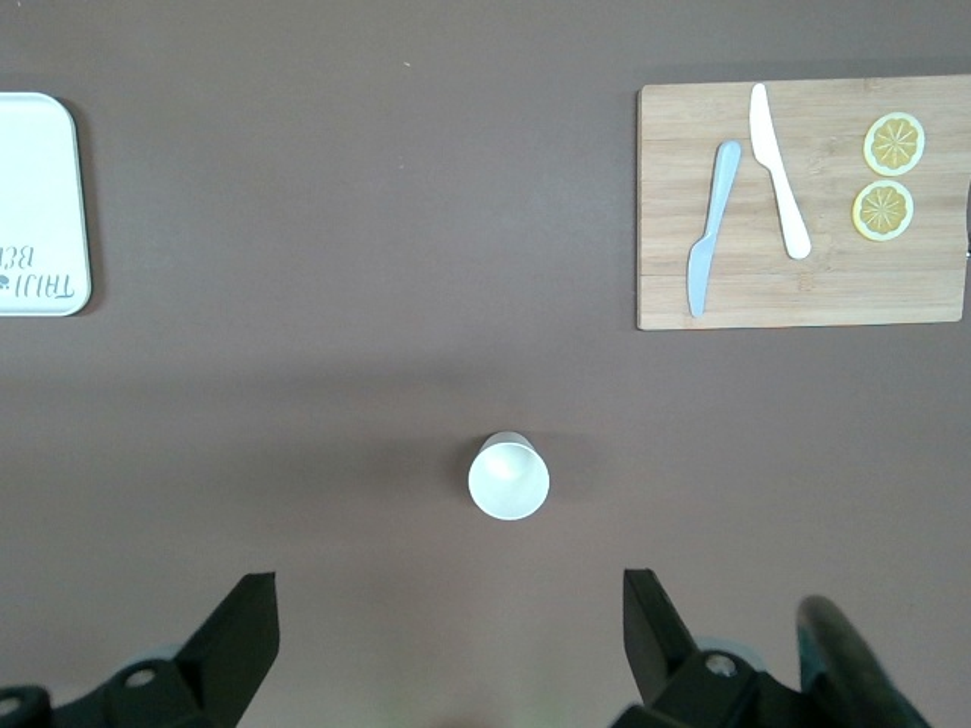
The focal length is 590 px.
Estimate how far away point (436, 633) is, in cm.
66.8
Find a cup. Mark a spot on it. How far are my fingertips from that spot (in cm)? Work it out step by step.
Where the fingertips would meet: at (450, 580), depth ≈ 16.4 cm
Cup: at (507, 473), depth ≈ 57.9 cm
Forward = object depth - fingertip depth = 57.9 - 16.4 = 41.5 cm
Right of the fingertips ≈ 2.9 cm
Down from the fingertips ≈ 4.6 cm
Distance = sqrt(forward^2 + right^2 + down^2) = sqrt(41.5^2 + 2.9^2 + 4.6^2) = 41.9 cm
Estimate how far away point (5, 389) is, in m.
0.631
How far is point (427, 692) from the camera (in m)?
0.680
